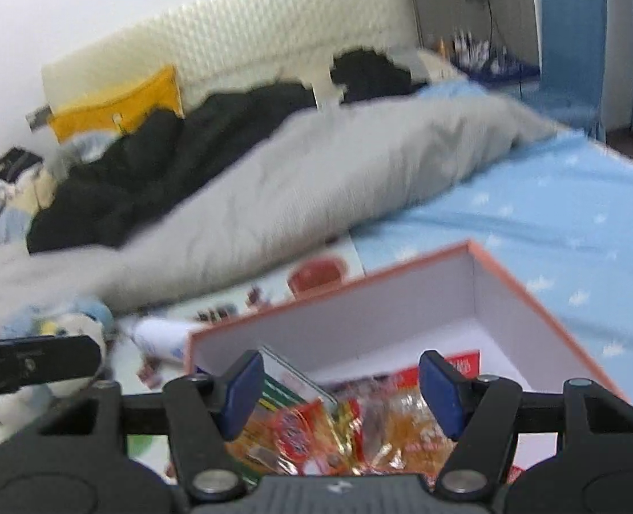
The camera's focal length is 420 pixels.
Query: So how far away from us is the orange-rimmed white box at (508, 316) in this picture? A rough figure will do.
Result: 16 inches
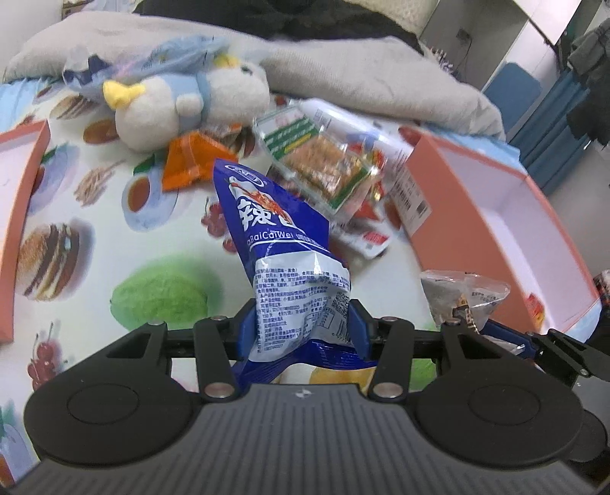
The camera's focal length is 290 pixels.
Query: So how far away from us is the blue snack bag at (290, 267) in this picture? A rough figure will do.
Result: 6 inches
